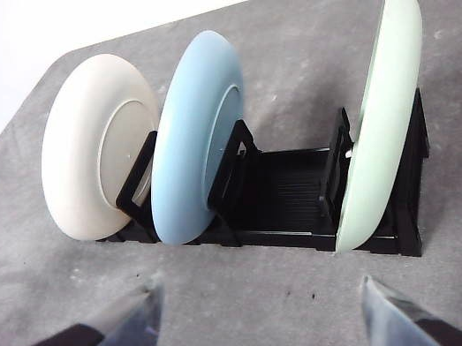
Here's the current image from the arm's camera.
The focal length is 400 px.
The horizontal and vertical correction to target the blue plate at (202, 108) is 0.045 metres left and 0.036 metres up.
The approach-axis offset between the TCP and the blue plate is 0.189 metres.
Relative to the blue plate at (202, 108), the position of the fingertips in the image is lower.
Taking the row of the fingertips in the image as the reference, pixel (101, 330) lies below it.
